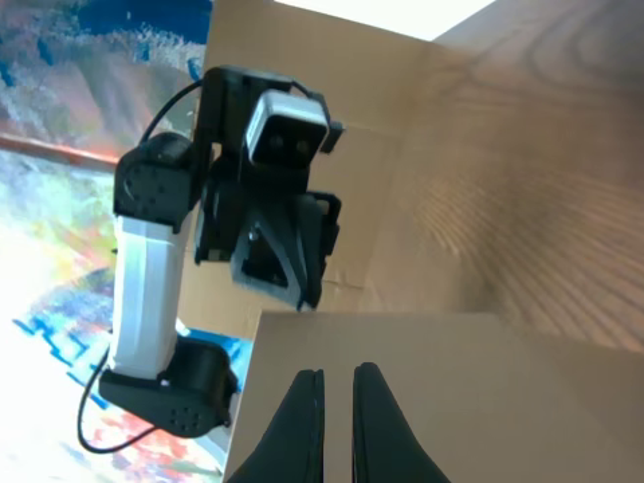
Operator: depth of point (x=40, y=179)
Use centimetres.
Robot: Approx. 103.3 centimetres.
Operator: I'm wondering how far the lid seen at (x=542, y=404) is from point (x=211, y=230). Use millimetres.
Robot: Approx. 221 millimetres.
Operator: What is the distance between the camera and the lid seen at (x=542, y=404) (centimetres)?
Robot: Approx. 20.0 centimetres.
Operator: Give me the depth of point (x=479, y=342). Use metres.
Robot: Approx. 0.253 metres.
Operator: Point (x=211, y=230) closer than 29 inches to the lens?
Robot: Yes.
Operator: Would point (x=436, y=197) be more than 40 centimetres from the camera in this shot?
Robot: Yes.
